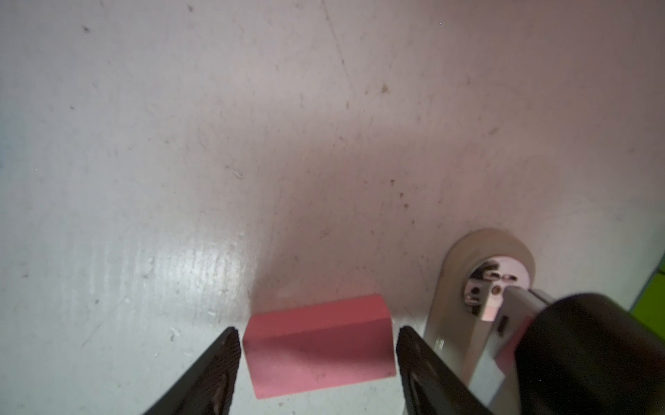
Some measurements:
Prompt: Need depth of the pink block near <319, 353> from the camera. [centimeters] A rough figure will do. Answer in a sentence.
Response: Its depth is about 9 cm.

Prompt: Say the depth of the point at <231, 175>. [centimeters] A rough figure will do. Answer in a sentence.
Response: It's roughly 9 cm from the lens.

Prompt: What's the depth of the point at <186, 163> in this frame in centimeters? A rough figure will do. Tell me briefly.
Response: Somewhere near 9 cm.

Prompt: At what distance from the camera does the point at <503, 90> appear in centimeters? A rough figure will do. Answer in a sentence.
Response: Its depth is about 9 cm.

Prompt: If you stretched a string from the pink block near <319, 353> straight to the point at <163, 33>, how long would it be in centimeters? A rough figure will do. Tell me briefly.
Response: Estimated: 12 cm.

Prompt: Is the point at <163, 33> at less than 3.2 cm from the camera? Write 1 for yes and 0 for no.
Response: 0

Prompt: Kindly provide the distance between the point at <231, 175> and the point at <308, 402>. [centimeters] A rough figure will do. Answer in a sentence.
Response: That's roughly 11 cm.

